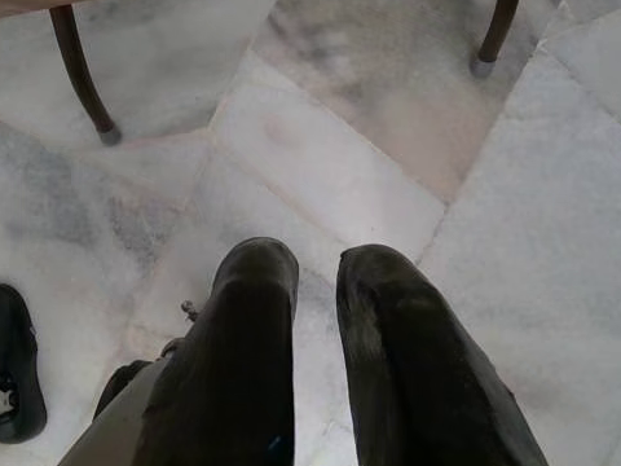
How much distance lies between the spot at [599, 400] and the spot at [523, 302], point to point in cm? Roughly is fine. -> About 16 cm.
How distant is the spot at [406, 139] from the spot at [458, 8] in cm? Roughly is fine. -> About 17 cm.
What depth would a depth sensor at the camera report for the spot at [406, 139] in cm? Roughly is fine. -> About 64 cm.
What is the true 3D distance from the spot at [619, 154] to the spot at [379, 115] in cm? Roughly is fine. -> About 30 cm.
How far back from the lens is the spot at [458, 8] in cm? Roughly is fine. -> About 64 cm.
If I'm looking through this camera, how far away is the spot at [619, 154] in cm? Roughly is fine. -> About 65 cm.
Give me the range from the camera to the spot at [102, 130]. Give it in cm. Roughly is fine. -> About 60 cm.
